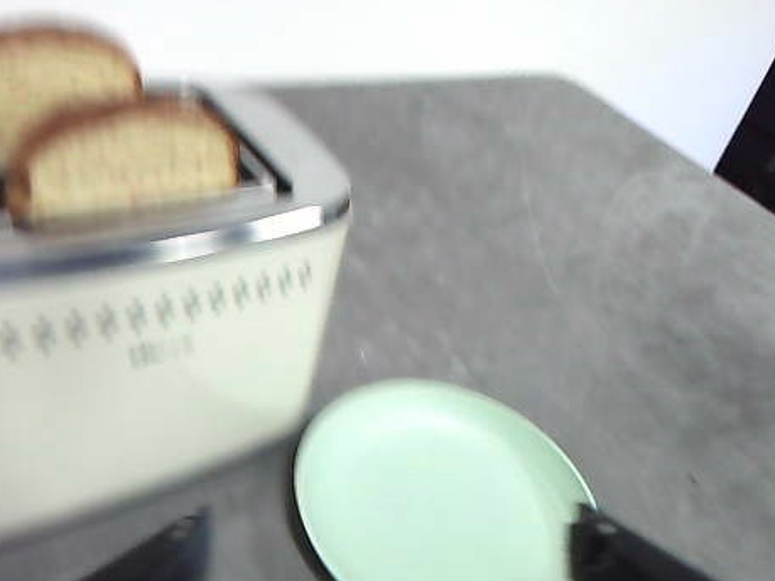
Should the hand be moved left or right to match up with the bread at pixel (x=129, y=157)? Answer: left
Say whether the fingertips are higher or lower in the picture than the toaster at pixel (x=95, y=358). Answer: lower
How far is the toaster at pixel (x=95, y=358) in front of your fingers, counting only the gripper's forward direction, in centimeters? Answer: around 22.3 cm
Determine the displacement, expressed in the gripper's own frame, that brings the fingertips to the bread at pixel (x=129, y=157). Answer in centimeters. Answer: 11.5 cm left, 4.3 cm up, 23.3 cm forward
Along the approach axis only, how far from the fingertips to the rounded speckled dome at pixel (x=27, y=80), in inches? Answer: around 10.6 in
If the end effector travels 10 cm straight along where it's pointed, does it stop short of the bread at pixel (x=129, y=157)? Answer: yep
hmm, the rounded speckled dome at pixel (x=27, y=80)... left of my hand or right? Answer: left
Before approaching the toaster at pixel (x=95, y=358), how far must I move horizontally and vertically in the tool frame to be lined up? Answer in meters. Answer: 0.138 m left, 0.046 m down
